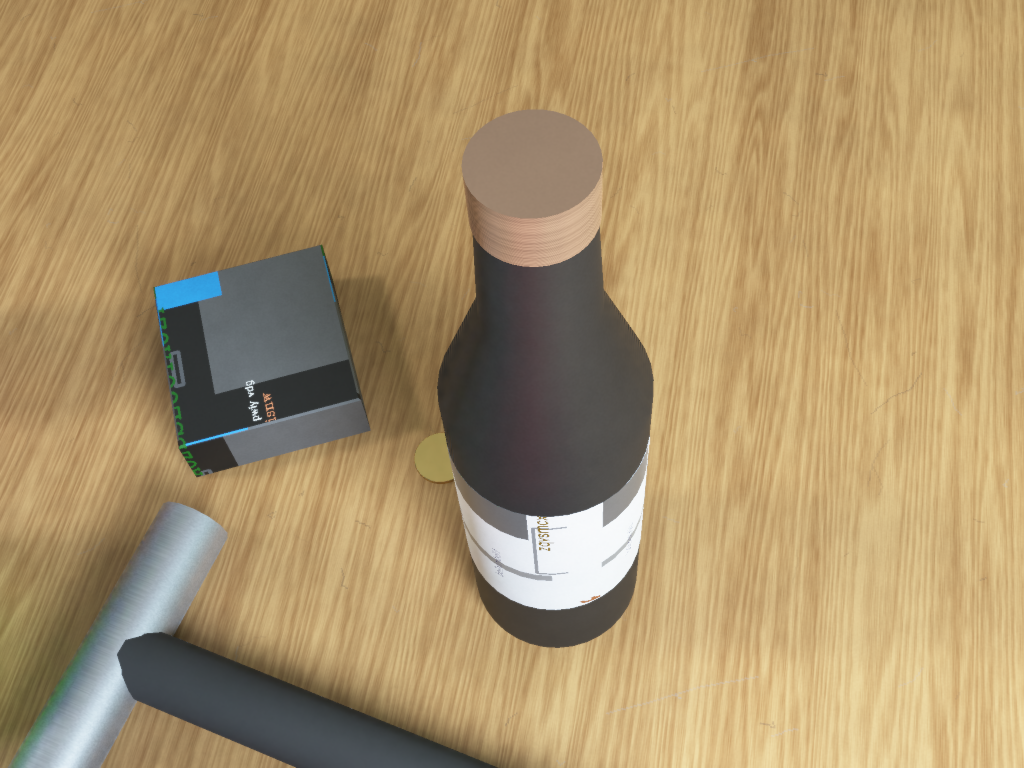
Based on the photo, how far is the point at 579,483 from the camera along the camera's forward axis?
0.332m

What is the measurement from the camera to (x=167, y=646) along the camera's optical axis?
0.430 m

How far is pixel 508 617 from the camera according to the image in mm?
434

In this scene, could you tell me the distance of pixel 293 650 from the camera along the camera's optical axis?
452mm

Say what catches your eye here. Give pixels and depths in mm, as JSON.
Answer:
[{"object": "bottle", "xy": [545, 389], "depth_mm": 308}, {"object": "coin", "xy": [434, 460], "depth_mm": 486}]

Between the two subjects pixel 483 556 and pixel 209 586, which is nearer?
pixel 483 556

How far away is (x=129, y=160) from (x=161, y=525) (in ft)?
0.670

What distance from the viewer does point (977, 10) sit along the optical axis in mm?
595

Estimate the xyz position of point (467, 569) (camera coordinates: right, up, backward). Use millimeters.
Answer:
(-17, -69, -464)

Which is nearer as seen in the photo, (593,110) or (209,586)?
(209,586)

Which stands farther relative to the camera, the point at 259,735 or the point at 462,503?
the point at 259,735

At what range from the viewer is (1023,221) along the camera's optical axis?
531 mm

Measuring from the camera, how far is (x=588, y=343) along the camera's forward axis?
0.304 meters

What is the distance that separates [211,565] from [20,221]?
0.671 ft

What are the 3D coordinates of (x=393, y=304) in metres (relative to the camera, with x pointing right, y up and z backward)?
(-0.050, 0.034, -0.526)

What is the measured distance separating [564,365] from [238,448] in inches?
8.41

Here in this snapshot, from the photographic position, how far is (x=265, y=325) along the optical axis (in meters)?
0.493

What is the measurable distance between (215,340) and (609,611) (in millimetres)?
189
